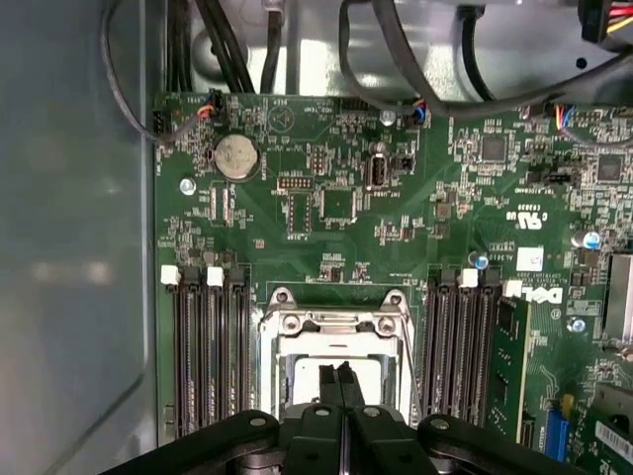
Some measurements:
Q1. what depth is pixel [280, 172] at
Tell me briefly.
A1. Looking through the camera, pixel [280, 172] is about 18.8 centimeters away.

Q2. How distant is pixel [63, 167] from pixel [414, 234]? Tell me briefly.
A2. Measured in 3D, the distance from pixel [414, 234] to pixel [63, 167] is 14.7 centimeters.

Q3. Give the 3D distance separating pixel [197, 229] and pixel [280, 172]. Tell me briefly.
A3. The estimated distance from pixel [280, 172] to pixel [197, 229] is 4.9 centimeters.

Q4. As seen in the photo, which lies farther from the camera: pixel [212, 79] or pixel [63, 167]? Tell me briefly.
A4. Between pixel [63, 167] and pixel [212, 79], the one that lies farther from the camera is pixel [212, 79].

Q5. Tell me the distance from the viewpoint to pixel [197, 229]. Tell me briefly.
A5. The distance from the camera to pixel [197, 229] is 19.0 centimeters.

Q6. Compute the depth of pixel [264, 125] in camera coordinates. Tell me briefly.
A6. In camera coordinates, pixel [264, 125] has a depth of 18.6 centimeters.

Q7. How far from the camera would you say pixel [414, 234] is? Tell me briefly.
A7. From where the picture was taken, pixel [414, 234] is about 19.2 centimeters away.

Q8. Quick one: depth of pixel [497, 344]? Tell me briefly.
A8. The depth of pixel [497, 344] is 18.8 centimeters.

